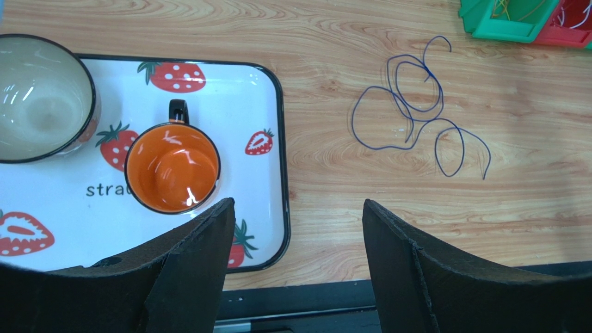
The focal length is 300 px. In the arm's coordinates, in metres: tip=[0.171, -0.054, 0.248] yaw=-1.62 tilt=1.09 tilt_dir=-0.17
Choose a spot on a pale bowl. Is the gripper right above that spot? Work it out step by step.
Pale bowl: pixel (41, 97)
Going straight down, the gripper lands at: (257, 221)
Gap right in the picture ≈ -0.246 m
Gap up in the picture ≈ 0.132 m
Picture right, in the arm's axes = (cos(yaw), sin(yaw)) = (cos(-1.62), sin(-1.62)) = (-0.049, -0.999)
Picture up, in the arm's axes = (-sin(yaw), cos(yaw)) = (0.999, -0.049)
Move = gap right * picture right + gap up * picture up = -0.246 * (-0.049, -0.999) + 0.132 * (0.999, -0.049) = (0.144, 0.239) m
Goal = tip + move = (0.171, -0.054) + (0.144, 0.239) = (0.315, 0.185) m
Distance to move = sqrt(0.144^2 + 0.239^2) = 0.279 m
Lined up (within 0.02 m)? 0.279 >= 0.02, so no
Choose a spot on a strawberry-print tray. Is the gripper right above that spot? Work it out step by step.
Strawberry-print tray: pixel (278, 138)
Going straight down, the gripper lands at: (257, 221)
Gap right in the picture ≈ 0.024 m
Gap up in the picture ≈ 0.109 m
Picture right, in the arm's axes = (cos(yaw), sin(yaw)) = (cos(-1.62), sin(-1.62)) = (-0.049, -0.999)
Picture up, in the arm's axes = (-sin(yaw), cos(yaw)) = (0.999, -0.049)
Move = gap right * picture right + gap up * picture up = 0.024 * (-0.049, -0.999) + 0.109 * (0.999, -0.049) = (0.108, -0.029) m
Goal = tip + move = (0.171, -0.054) + (0.108, -0.029) = (0.279, -0.083) m
Distance to move = sqrt(0.108^2 + (-0.029)^2) = 0.112 m
Lined up (within 0.02 m)? 0.112 >= 0.02, so no
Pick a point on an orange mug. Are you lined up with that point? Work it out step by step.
Orange mug: pixel (172, 168)
Going straight down, the gripper lands at: (257, 221)
Gap right in the picture ≈ -0.103 m
Gap up in the picture ≈ 0.061 m
Picture right, in the arm's axes = (cos(yaw), sin(yaw)) = (cos(-1.62), sin(-1.62)) = (-0.049, -0.999)
Picture up, in the arm's axes = (-sin(yaw), cos(yaw)) = (0.999, -0.049)
Move = gap right * picture right + gap up * picture up = -0.103 * (-0.049, -0.999) + 0.061 * (0.999, -0.049) = (0.066, 0.100) m
Goal = tip + move = (0.171, -0.054) + (0.066, 0.100) = (0.237, 0.046) m
Distance to move = sqrt(0.066^2 + 0.100^2) = 0.120 m
Lined up (within 0.02 m)? 0.120 >= 0.02, so no
